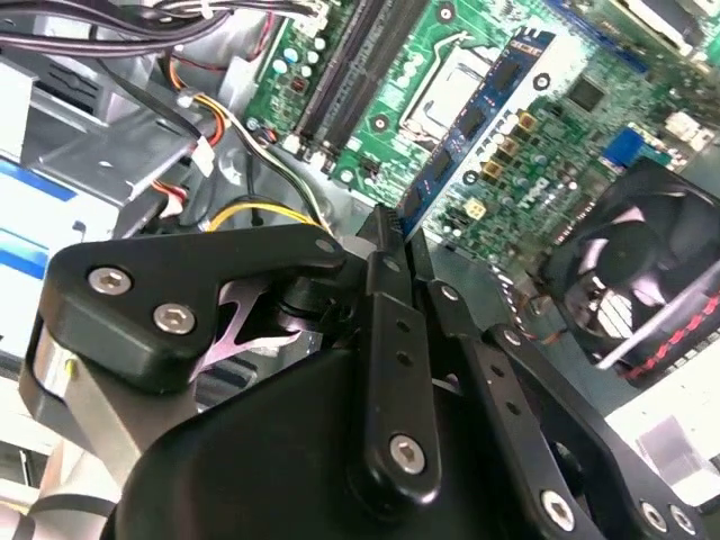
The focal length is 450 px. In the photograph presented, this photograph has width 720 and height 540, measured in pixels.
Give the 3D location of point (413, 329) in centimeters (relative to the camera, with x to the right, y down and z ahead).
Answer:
(1.2, 1.4, 9.7)

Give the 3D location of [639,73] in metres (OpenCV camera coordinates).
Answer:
(0.176, -0.121, 0.276)

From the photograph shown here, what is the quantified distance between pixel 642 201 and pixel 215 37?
0.28 meters

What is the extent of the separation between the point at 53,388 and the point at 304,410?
46mm

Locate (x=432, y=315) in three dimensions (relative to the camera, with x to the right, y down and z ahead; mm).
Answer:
(20, 13, 118)

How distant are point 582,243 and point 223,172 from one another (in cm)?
24.9

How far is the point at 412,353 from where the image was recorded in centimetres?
8.8

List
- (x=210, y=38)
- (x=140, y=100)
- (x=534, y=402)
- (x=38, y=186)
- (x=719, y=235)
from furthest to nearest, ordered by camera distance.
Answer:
1. (x=210, y=38)
2. (x=140, y=100)
3. (x=719, y=235)
4. (x=38, y=186)
5. (x=534, y=402)

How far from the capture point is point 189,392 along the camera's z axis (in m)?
0.08

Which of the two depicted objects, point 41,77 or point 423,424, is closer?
point 423,424

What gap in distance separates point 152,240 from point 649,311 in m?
0.22

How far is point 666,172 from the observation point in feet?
0.77

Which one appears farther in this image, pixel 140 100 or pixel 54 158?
pixel 140 100

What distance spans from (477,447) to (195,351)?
2.08 inches

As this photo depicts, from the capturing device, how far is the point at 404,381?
8.0 cm

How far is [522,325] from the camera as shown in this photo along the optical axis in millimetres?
312

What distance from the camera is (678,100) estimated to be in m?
0.28

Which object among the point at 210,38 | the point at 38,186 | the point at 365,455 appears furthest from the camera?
the point at 210,38

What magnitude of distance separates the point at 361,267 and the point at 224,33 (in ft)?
0.76

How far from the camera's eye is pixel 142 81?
241mm

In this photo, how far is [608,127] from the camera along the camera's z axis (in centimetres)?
29.5

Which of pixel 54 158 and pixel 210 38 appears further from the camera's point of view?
pixel 210 38

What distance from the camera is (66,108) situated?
0.21 metres
